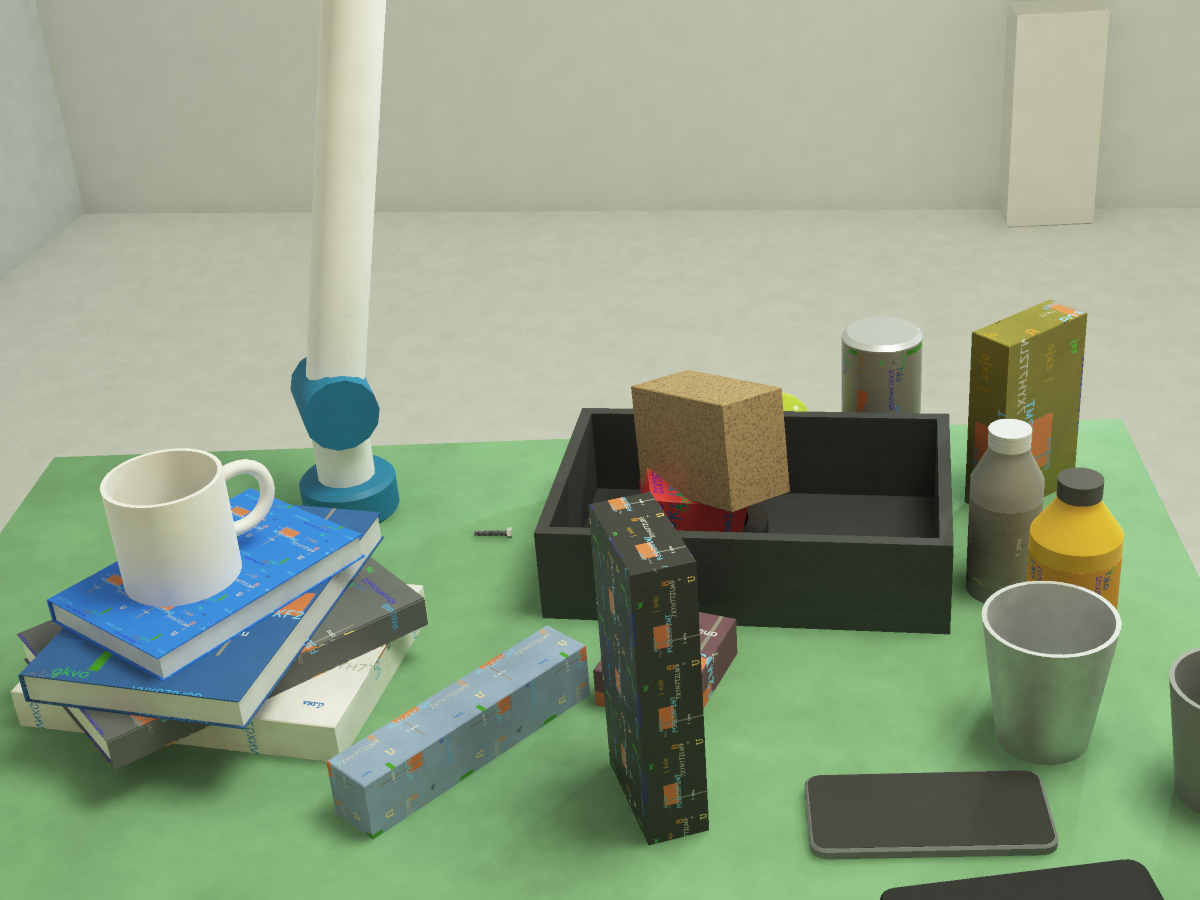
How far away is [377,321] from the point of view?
4.026m

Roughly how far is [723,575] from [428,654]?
22.4 centimetres

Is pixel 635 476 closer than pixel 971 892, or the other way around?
pixel 971 892

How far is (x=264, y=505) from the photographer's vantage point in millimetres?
1158

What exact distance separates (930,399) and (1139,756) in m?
2.456

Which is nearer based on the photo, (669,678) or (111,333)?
(669,678)

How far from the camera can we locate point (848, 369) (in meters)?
1.353

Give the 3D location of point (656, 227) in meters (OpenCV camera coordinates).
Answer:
(0.154, -0.604, 4.459)

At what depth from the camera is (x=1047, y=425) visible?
130.4cm

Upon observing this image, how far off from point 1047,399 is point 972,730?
324 millimetres

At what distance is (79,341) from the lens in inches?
159.22

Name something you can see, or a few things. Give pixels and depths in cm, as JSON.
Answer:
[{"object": "cup", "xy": [1048, 686], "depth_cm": 100.9}, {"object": "bolt", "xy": [495, 533], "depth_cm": 133.8}]

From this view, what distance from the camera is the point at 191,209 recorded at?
4.820 meters

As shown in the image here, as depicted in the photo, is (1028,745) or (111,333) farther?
(111,333)

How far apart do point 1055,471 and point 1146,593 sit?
0.156m

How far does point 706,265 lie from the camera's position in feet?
13.770

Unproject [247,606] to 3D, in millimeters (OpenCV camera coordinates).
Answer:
(-238, 106, 1107)

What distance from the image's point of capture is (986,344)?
1258mm
